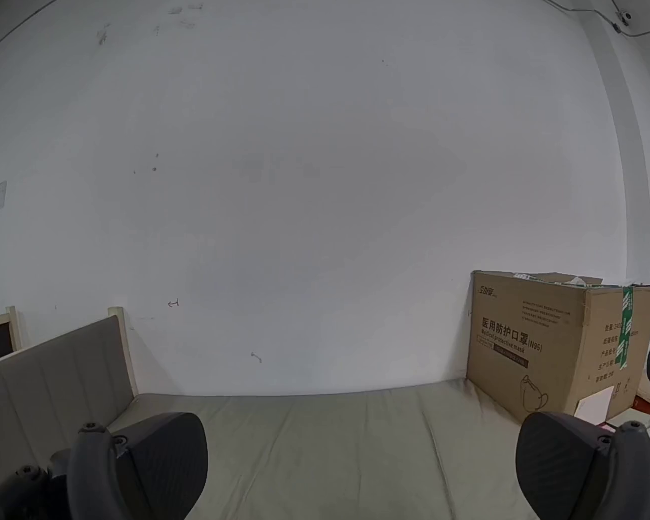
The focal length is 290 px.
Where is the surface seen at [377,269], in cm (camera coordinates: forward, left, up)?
(110.9, -20.4, -3.5)

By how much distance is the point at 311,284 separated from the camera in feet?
3.581

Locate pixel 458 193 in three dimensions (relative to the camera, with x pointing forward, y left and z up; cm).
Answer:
(112.4, -56.7, 29.9)

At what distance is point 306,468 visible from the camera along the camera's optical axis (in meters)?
0.629

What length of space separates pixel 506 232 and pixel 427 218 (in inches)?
16.34

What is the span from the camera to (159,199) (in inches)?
40.94

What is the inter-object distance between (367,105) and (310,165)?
359mm

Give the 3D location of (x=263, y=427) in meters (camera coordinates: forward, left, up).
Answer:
(0.834, 0.220, -0.549)

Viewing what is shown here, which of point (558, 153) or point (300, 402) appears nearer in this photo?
point (300, 402)

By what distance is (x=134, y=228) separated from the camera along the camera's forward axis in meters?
1.034

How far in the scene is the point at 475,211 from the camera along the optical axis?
44.46 inches

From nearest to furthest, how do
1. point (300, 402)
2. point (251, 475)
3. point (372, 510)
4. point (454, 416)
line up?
1. point (372, 510)
2. point (251, 475)
3. point (454, 416)
4. point (300, 402)

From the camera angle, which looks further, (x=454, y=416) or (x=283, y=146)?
(x=283, y=146)

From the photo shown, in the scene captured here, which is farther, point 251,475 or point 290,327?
point 290,327

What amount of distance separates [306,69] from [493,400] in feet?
5.157

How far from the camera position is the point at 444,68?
1105mm

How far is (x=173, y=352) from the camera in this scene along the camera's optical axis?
105.2 centimetres

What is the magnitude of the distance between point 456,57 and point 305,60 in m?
0.742

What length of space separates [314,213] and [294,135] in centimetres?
33.1

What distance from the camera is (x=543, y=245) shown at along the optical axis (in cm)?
115.0

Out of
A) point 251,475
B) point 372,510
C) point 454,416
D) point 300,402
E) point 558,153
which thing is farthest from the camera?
point 558,153

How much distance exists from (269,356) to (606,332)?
118.6cm

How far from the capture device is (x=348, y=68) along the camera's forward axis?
1.083 meters
